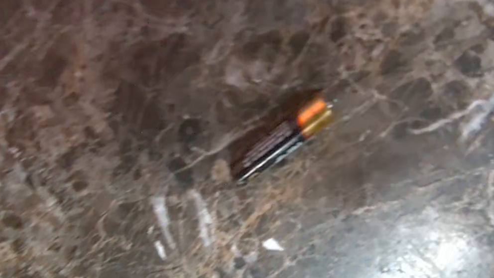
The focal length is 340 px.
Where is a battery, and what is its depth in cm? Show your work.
Pixel: (300, 127)
Edge pixels: (234, 178), (329, 103)
Apparent size = sqrt((329 - 234)^2 + (178 - 103)^2) = 121 px
Real size: about 4.3 cm
Distance from the camera = focal length * real size / apparent size = 340 * 4.3 / 121 = 12.1 cm
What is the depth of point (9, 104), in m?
0.136
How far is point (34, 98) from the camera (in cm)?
13.4
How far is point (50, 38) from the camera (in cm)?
12.7
